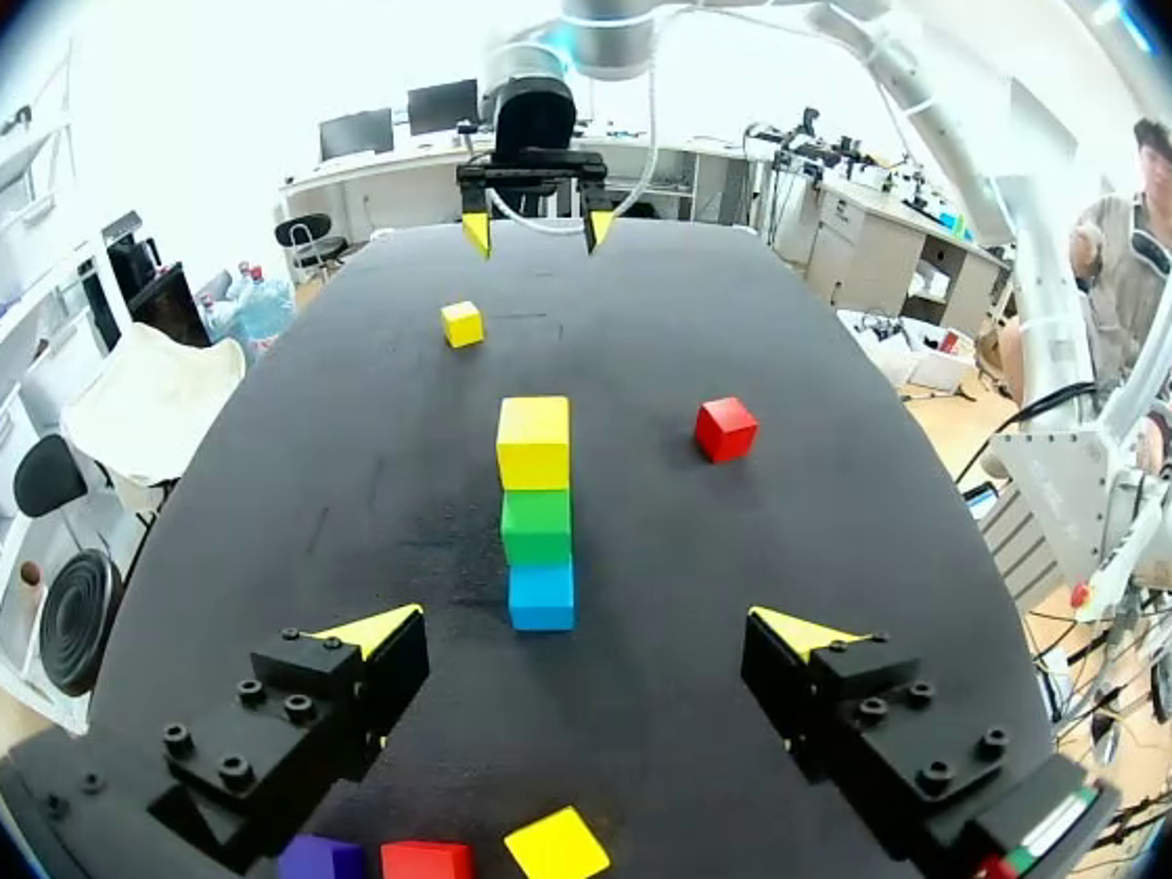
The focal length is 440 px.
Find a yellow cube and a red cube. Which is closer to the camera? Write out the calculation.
Yellow cube: pixel (532, 423), depth: about 19.5 cm
Red cube: pixel (723, 427), depth: about 27.9 cm
Depths: 19.5 < 27.9
Closer: yellow cube
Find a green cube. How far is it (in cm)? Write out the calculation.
Position in the image: (536, 517)
Opposite edges: (535, 492), (535, 564)
Span in the image = 564 - 492 = 72 px
True span: about 3.4 cm
Depth = focal length * true span / span in the image = 440 * 3.4 / 72 = 20.8 cm
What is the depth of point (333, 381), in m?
0.361
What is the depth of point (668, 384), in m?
0.360
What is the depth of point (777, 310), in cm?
46.8
